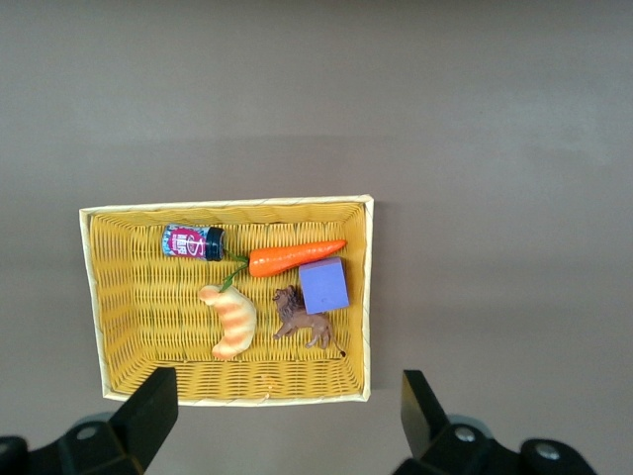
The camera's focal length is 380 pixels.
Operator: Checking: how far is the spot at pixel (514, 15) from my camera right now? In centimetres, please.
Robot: 52.1
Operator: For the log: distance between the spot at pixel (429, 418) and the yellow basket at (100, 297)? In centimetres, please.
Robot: 54.0
